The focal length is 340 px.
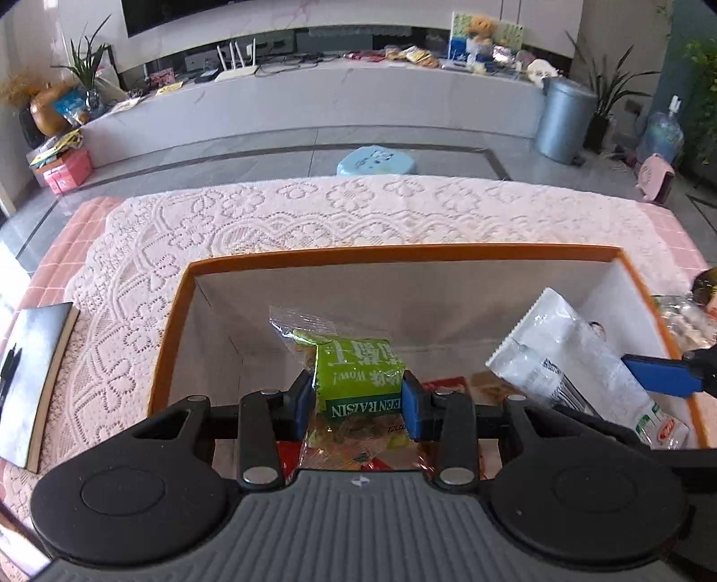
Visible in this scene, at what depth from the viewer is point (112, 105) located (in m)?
1.25

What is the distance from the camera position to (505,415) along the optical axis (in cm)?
9.0

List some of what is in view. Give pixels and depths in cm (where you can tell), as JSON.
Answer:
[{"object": "orange-rimmed box", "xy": [403, 253], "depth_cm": 18.7}, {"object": "lace-covered desk", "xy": [314, 211]}, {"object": "book", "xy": [34, 385]}, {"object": "green raisin packet", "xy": [356, 374], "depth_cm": 13.0}]

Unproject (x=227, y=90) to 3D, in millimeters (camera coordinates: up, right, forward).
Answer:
(973, -604, 1236)

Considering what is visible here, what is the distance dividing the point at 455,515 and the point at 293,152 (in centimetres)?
144.7

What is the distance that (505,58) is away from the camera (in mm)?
1206

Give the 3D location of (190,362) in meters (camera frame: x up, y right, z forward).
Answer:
(-0.036, -0.099, 0.177)

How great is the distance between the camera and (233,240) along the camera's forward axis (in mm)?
366

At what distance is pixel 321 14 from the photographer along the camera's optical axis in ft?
3.78

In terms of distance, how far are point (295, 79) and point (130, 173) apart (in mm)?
950

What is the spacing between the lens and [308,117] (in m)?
1.39

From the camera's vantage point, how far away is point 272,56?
129.8 centimetres

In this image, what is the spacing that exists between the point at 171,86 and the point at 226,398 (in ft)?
5.88

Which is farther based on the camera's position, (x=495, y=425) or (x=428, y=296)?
(x=428, y=296)

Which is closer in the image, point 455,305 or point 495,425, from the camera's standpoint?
point 495,425

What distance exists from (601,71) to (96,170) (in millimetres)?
2974

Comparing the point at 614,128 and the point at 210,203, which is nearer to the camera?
the point at 210,203

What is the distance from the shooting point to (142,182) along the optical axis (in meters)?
1.26
